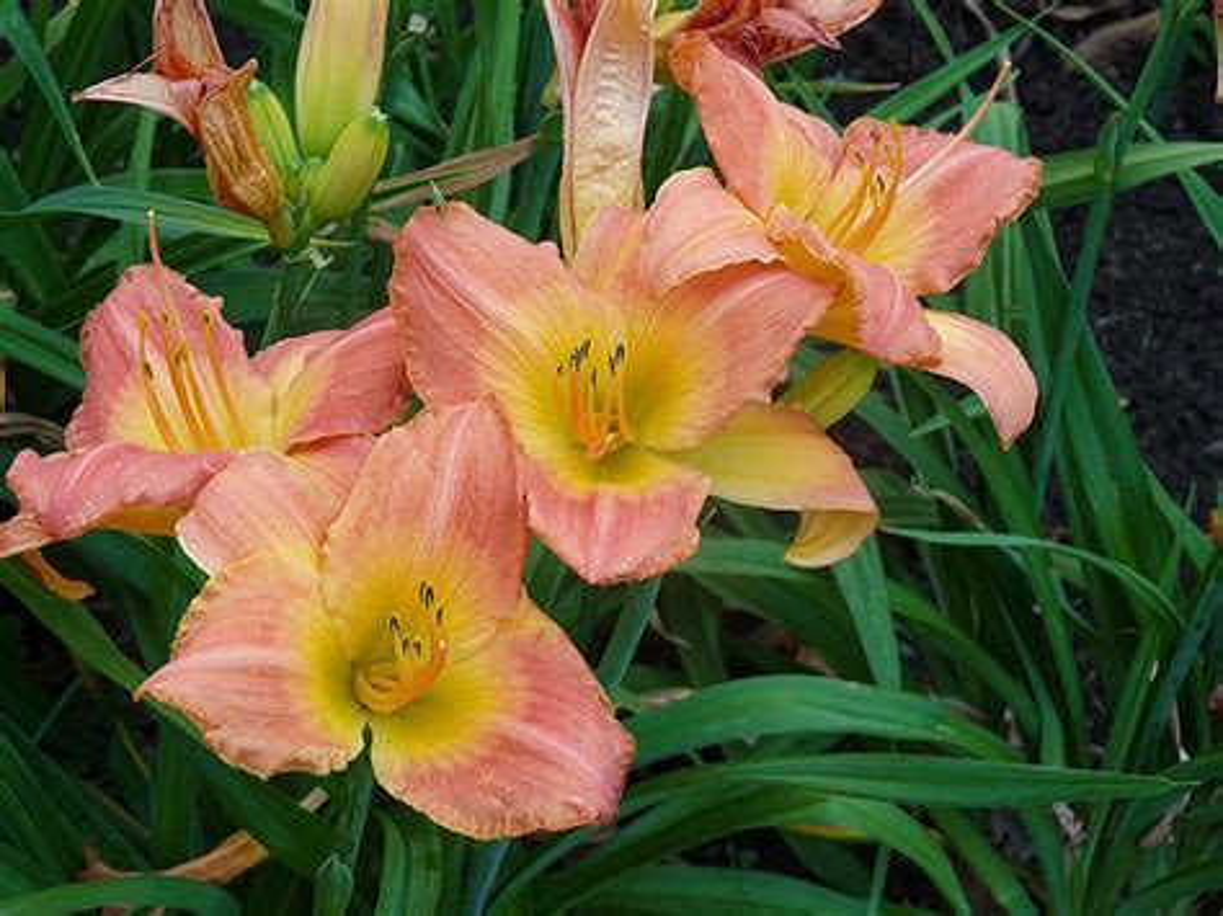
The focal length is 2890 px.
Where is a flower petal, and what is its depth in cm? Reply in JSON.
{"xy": [432, 530], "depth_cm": 66.1}
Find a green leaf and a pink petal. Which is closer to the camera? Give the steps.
Green leaf: at (803, 718), depth: about 82.1 cm
Pink petal: at (509, 739), depth: about 64.8 cm
Depths: 64.8 < 82.1
Closer to the camera: pink petal
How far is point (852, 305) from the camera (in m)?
0.671
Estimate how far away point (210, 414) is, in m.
0.704
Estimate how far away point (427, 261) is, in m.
0.673
